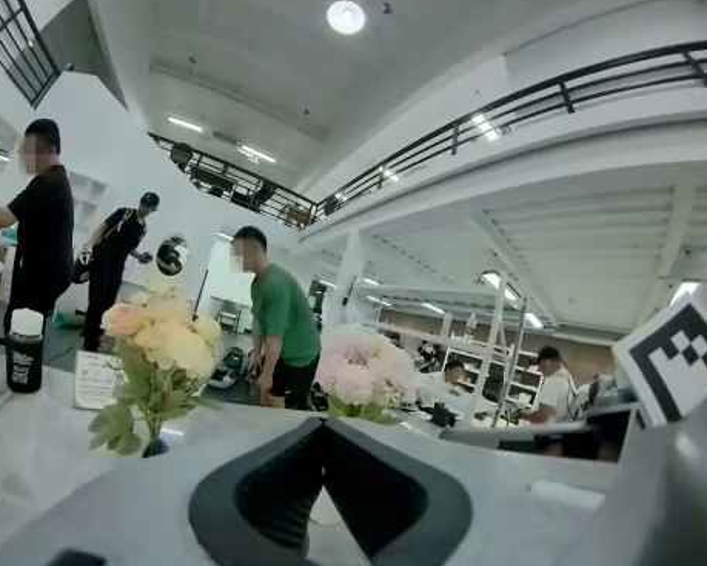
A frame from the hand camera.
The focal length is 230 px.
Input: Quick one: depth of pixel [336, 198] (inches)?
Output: That's 204.0 inches.
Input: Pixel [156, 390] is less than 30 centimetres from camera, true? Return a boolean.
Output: True
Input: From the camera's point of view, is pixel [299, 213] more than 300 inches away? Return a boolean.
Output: False
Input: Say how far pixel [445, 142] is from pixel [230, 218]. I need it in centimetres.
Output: About 417.2 centimetres.
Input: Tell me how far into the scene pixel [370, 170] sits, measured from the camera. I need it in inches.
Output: 158.7 inches.
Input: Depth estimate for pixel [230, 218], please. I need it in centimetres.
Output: Roughly 445.7 centimetres from the viewpoint.
